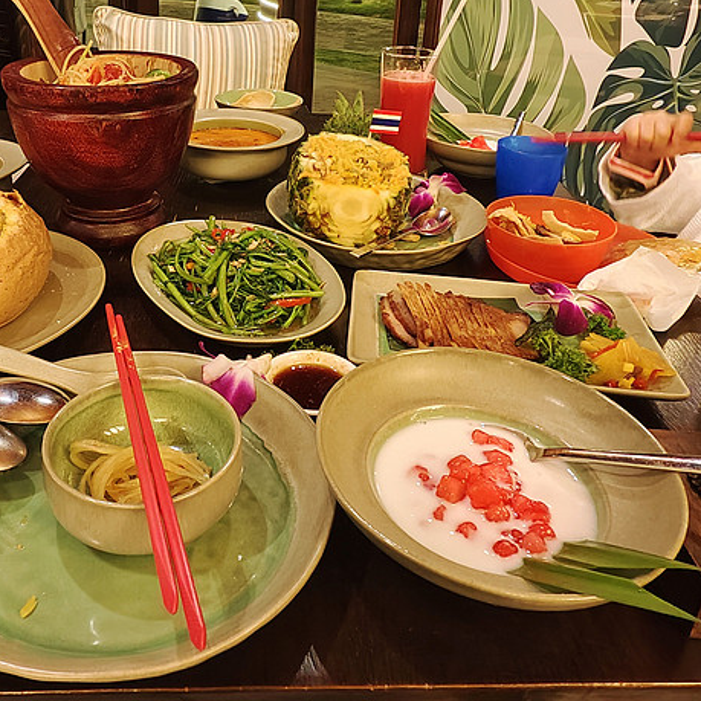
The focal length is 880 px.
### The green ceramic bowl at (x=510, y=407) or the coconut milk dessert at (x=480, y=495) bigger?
the green ceramic bowl

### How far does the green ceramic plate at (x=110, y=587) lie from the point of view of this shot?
49.0 cm

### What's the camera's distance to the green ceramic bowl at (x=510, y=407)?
61.9 cm

